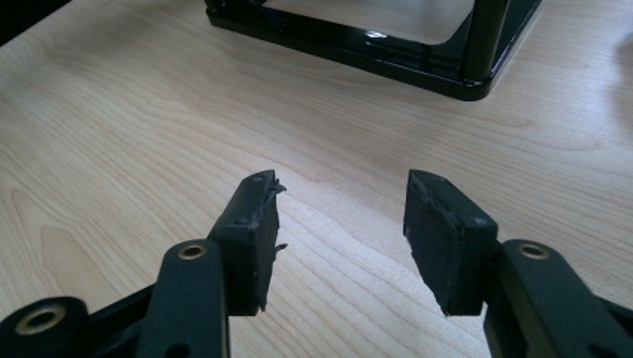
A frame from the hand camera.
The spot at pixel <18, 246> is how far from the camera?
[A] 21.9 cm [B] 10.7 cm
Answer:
[A] 21.9 cm
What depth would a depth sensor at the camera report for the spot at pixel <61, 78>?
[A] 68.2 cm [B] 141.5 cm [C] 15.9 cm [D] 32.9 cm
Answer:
[D] 32.9 cm
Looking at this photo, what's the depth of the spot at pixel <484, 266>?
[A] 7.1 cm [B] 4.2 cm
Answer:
[A] 7.1 cm
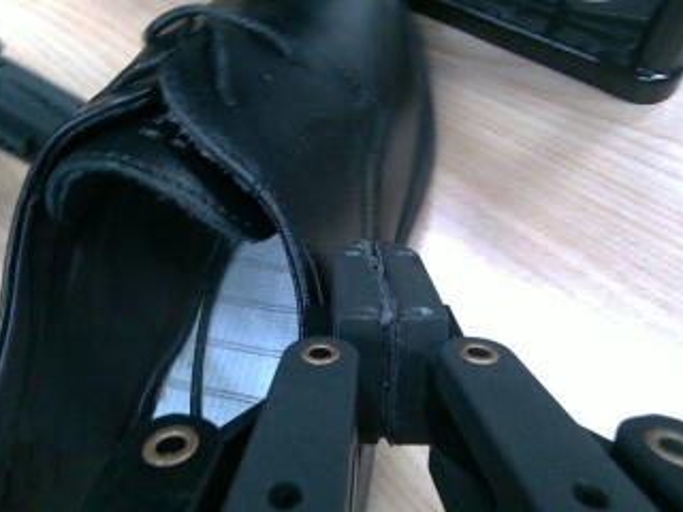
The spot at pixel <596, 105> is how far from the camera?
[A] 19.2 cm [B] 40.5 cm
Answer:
[A] 19.2 cm
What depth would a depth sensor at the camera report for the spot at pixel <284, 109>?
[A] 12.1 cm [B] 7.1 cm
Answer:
[A] 12.1 cm
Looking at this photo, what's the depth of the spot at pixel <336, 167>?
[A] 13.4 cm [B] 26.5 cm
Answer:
[A] 13.4 cm
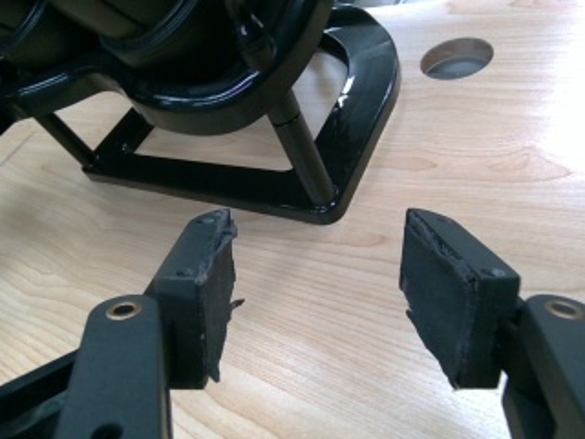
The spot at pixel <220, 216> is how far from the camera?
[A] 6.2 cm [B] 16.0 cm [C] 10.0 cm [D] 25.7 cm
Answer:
[C] 10.0 cm
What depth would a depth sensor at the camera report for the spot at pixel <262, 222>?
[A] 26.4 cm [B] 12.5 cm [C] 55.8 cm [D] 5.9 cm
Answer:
[A] 26.4 cm
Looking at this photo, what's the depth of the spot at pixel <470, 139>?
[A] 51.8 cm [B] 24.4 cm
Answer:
[B] 24.4 cm
